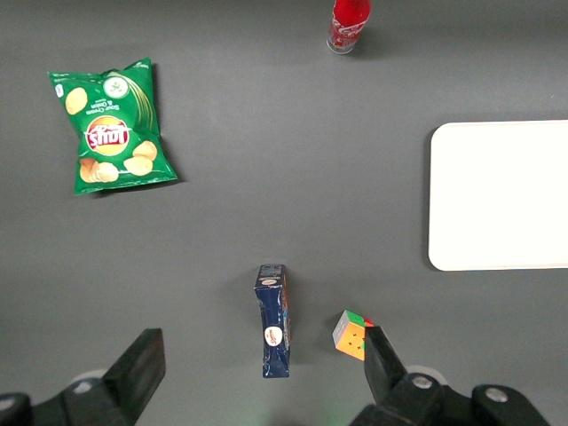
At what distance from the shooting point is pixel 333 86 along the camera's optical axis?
20.45 inches

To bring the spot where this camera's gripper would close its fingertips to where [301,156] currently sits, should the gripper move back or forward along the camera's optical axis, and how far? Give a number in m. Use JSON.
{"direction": "forward", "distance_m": 0.373}

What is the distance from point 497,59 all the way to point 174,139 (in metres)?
0.511

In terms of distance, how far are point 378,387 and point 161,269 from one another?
510 mm

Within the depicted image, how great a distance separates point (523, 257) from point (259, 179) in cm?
45.2

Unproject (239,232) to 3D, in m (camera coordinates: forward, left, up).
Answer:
(0.559, 0.077, -0.023)

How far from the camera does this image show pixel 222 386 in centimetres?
60.2

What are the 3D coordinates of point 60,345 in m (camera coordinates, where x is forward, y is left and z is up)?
(0.583, 0.385, -0.218)

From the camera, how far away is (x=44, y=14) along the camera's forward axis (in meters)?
0.522

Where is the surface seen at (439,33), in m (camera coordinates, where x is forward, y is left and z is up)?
(0.515, -0.231, 0.278)

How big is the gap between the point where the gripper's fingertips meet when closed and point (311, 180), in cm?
39.9

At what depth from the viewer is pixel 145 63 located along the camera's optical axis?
1.677 feet

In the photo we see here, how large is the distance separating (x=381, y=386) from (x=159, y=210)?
1.649 feet

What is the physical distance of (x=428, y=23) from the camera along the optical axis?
514 millimetres

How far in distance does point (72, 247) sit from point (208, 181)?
25.2 cm

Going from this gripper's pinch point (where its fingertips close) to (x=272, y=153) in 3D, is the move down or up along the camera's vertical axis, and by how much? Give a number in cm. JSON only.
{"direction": "up", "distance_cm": 15.2}

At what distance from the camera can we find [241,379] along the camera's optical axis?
0.602m

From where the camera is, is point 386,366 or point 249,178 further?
point 249,178

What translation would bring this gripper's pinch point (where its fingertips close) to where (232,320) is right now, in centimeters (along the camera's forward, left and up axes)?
(42.2, 7.9, -12.3)

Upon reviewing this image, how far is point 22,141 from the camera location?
21.34 inches

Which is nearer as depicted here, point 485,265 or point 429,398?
point 429,398

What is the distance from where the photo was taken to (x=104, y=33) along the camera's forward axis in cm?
52.4

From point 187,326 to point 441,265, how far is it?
0.437 meters

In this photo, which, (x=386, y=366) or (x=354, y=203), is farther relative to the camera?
(x=354, y=203)

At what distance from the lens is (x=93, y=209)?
0.555 metres
